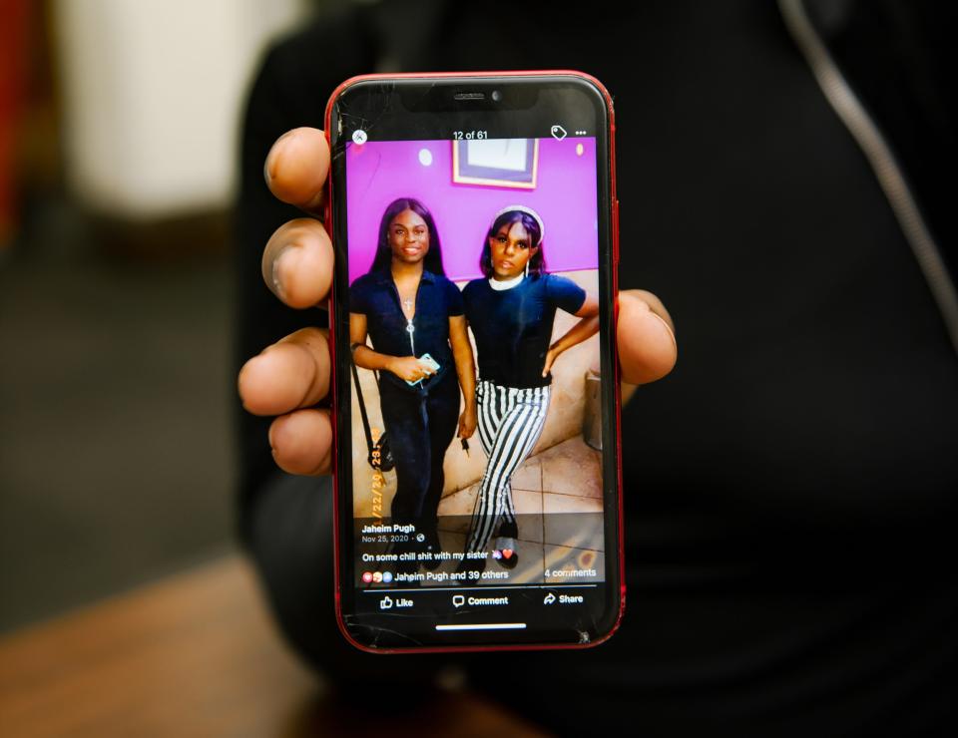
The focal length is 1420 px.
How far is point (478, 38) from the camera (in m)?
0.534
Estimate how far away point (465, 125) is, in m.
0.376
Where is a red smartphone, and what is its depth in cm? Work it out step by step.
Position in the image: (474, 362)
Edges: (470, 75), (482, 645)
Size in pixels = √((482 - 470)² + (645 - 75)²) = 570 px
Physical size ≈ 15.0 cm
Distance from the camera = focal length · physical size / size in pixels = 1420 · 15.0 / 570 = 37.4 cm
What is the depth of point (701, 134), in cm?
54.2
